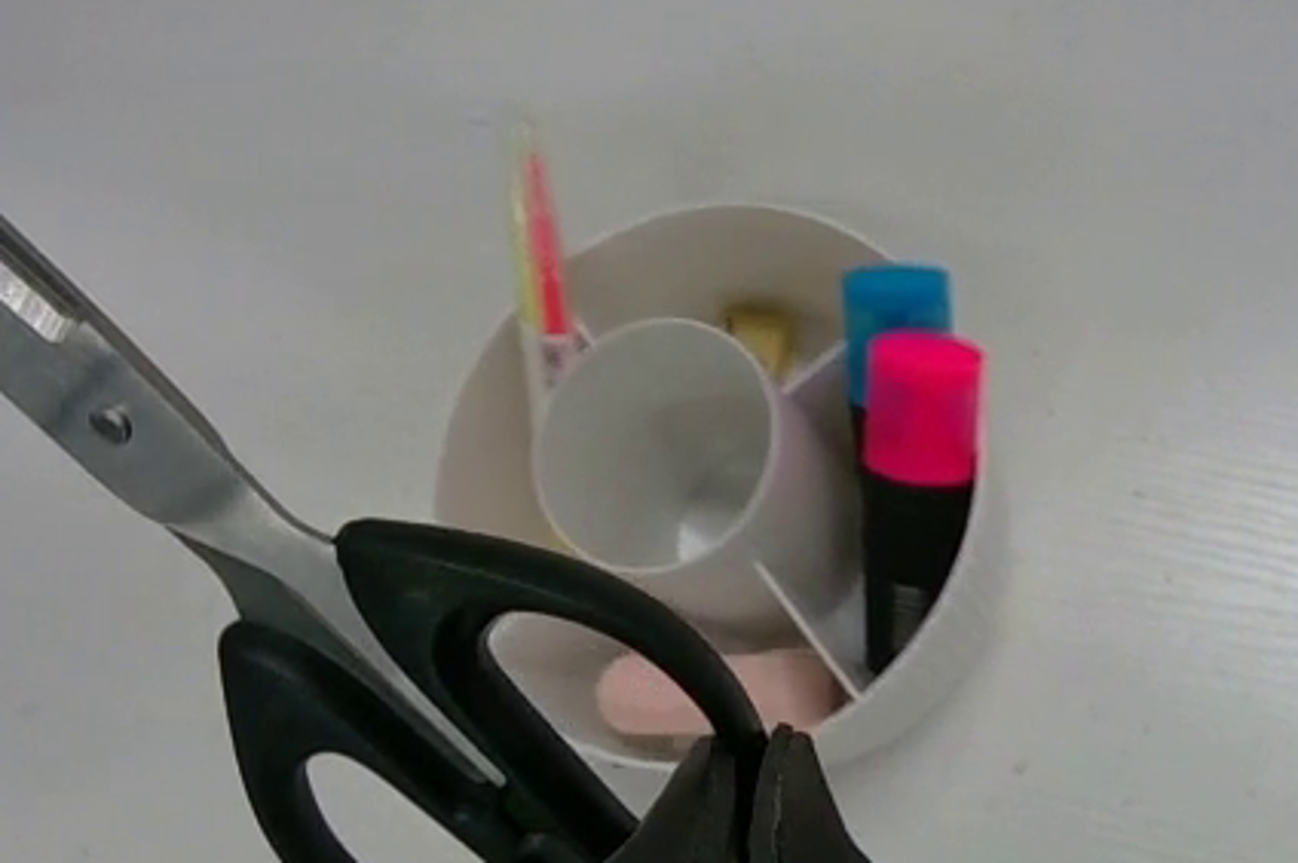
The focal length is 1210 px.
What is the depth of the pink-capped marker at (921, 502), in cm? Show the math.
Real size ≈ 2.5 cm
Edge pixels: (864, 499), (968, 505)
Size in pixels = √((968 − 864)² + (505 − 499)²) = 104 px
Distance = focal length × real size ÷ size in pixels = 1210 × 2.5 ÷ 104 = 29.1 cm
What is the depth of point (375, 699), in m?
0.141
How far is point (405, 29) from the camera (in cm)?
47.8
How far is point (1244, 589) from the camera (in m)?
0.352
